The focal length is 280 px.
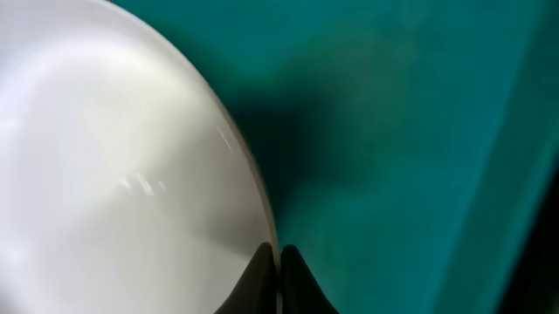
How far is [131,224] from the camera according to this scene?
124mm

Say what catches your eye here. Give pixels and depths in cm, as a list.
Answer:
- round plate (114,157): 12.2 cm

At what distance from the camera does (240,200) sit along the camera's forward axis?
0.12m

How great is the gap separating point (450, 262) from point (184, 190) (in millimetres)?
127

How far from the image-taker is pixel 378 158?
13.1 cm

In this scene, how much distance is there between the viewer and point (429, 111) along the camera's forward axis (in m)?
0.13

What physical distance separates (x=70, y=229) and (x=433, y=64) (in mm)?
180

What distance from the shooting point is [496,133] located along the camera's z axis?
0.12 meters

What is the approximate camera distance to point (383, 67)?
12.6 cm

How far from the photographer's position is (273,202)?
5.48 inches

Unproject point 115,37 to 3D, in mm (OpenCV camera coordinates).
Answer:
(-66, -49, 116)

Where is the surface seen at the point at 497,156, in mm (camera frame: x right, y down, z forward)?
(97, 0, 123)

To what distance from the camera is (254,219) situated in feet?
0.37

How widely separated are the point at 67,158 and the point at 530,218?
205 millimetres

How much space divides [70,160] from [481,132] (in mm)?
184
